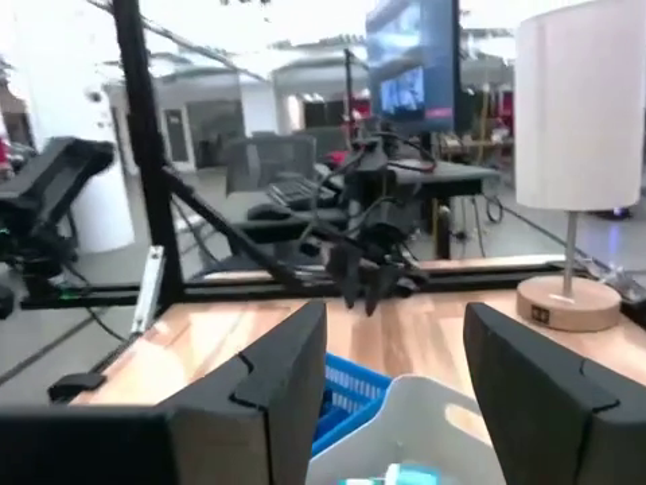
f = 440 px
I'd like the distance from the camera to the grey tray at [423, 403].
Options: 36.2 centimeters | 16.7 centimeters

36.2 centimeters

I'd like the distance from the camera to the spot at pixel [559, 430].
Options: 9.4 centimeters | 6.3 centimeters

6.3 centimeters

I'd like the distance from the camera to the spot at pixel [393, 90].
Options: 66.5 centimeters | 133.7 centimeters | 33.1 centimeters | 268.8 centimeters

133.7 centimeters

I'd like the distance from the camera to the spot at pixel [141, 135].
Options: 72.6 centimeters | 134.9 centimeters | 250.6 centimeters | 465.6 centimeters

72.6 centimeters

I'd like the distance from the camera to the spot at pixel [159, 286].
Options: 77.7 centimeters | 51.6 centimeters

77.7 centimeters

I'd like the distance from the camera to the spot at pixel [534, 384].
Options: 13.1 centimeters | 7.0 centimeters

7.0 centimeters

